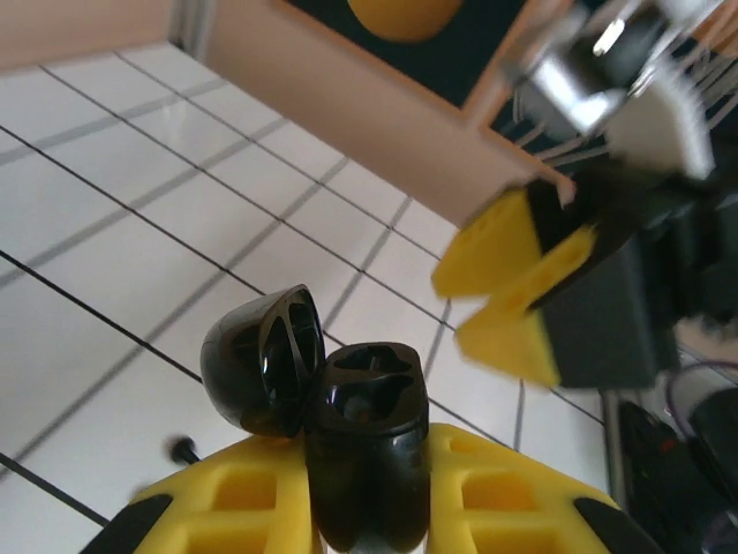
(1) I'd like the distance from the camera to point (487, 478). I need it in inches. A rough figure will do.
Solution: 3 inches
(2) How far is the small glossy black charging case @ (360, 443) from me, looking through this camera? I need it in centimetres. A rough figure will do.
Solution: 6 centimetres
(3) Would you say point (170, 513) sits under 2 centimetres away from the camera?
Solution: No
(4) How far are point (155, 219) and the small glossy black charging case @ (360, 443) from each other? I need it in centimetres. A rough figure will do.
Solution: 39 centimetres
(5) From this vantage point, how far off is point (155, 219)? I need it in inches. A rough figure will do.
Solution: 16 inches
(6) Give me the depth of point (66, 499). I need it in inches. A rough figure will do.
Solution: 10 inches
